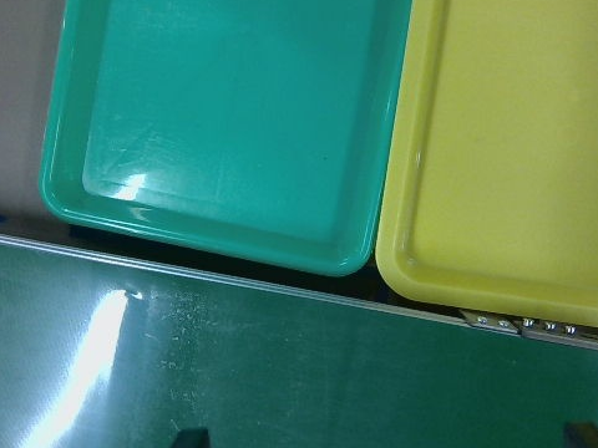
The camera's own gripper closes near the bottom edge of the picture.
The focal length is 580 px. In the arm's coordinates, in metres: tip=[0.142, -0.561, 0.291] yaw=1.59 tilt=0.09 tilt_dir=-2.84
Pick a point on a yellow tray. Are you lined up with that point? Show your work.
Yellow tray: at (560, 187)
Going straight down, the gripper lands at: (368, 308)
Offset right in the image ≈ 0.148 m
Offset up in the image ≈ 0.080 m
Image right, in the arm's axes = (cos(yaw), sin(yaw)) = (cos(1.59), sin(1.59)) = (-0.019, 1.000)
Image up, in the arm's axes = (-sin(yaw), cos(yaw)) = (-1.000, -0.019)
Move = offset right × image right + offset up × image up = 0.148 × (-0.019, 1.000) + 0.080 × (-1.000, -0.019) = (-0.083, 0.146) m
Target = tip + move = (0.142, -0.561) + (-0.083, 0.146) = (0.059, -0.415) m
Length of the move = √((-0.083)² + 0.146²) = 0.168 m
Lined up (within 0.02 m)? 0.168 ≥ 0.02, so no
